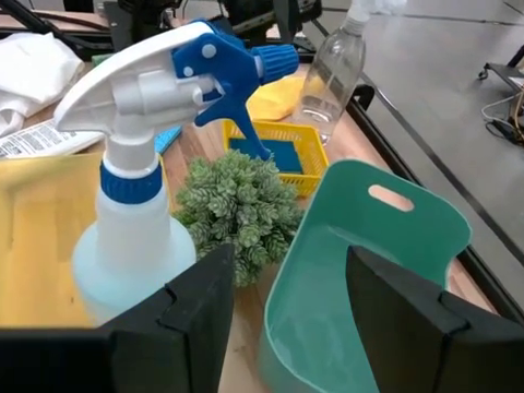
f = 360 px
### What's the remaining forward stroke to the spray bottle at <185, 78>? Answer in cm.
about 7cm

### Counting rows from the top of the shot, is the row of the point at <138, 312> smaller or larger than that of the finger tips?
larger

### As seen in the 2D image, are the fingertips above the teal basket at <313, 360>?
yes

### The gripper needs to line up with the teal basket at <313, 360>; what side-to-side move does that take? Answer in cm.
right: 5cm

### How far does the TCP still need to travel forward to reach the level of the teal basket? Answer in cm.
about 21cm

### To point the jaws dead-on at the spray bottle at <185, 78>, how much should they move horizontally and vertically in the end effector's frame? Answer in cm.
left: 4cm / up: 5cm

